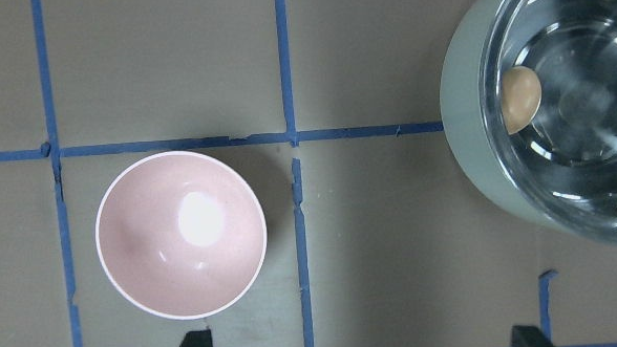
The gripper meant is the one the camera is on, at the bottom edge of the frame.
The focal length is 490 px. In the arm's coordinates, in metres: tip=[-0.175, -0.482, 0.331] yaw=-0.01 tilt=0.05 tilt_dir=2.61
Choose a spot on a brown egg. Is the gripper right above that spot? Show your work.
Brown egg: at (522, 87)
Going straight down, the gripper lands at: (346, 195)
Offset right in the image ≈ 0.153 m
Offset up in the image ≈ 0.104 m
Image right, in the arm's axes = (cos(yaw), sin(yaw)) = (cos(-0.01), sin(-0.01)) = (1.000, -0.010)
Image up, in the arm's axes = (-sin(yaw), cos(yaw)) = (0.010, 1.000)
Move = offset right × image right + offset up × image up = 0.153 × (1.000, -0.010) + 0.104 × (0.010, 1.000) = (0.154, 0.102) m
Target = tip + move = (-0.175, -0.482) + (0.154, 0.102) = (-0.021, -0.380) m
Length of the move = √(0.154² + 0.102²) = 0.185 m
Lined up (within 0.02 m)? 0.185 ≥ 0.02, so no
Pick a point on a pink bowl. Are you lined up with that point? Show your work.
Pink bowl: at (182, 229)
Going straight down, the gripper lands at: (346, 195)
Offset right in the image ≈ -0.168 m
Offset up in the image ≈ -0.031 m
Image right, in the arm's axes = (cos(yaw), sin(yaw)) = (cos(-0.01), sin(-0.01)) = (1.000, -0.010)
Image up, in the arm's axes = (-sin(yaw), cos(yaw)) = (0.010, 1.000)
Move = offset right × image right + offset up × image up = -0.168 × (1.000, -0.010) + (-0.031) × (0.010, 1.000) = (-0.168, -0.029) m
Target = tip + move = (-0.175, -0.482) + (-0.168, -0.029) = (-0.343, -0.511) m
Length of the move = √((-0.168)² + (-0.029)²) = 0.170 m
Lined up (within 0.02 m)? 0.170 ≥ 0.02, so no
